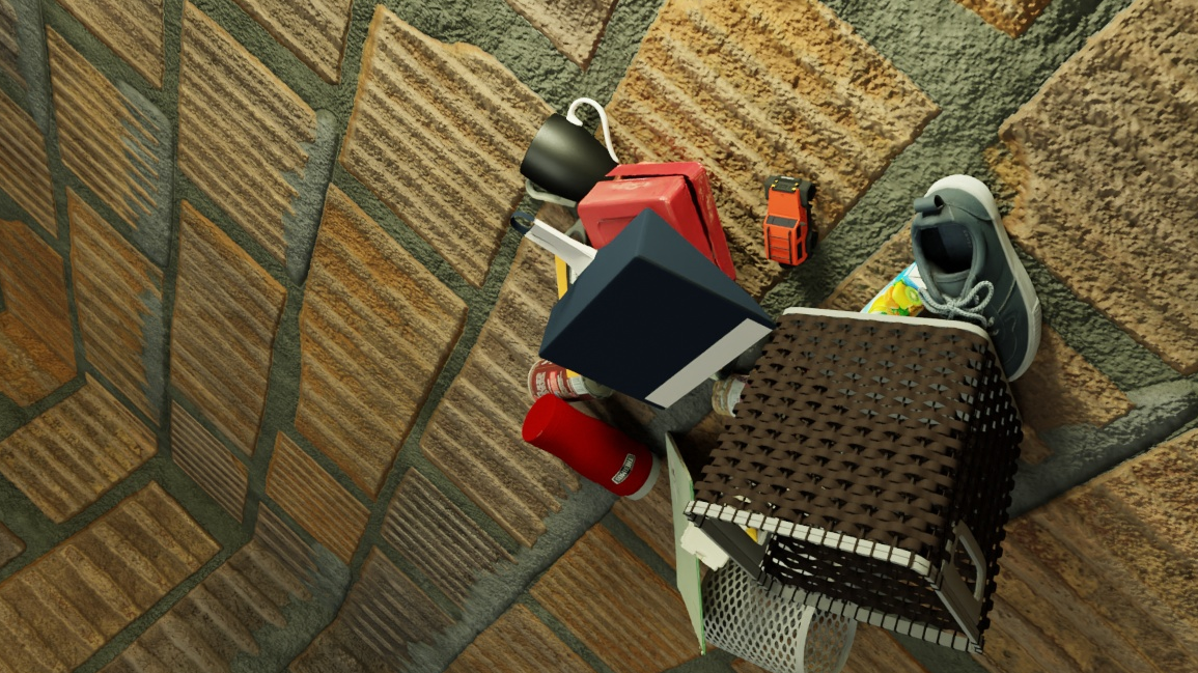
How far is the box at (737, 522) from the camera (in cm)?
118.5
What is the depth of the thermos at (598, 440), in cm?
138.0
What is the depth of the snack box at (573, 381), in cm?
137.1
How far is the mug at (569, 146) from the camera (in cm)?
111.0
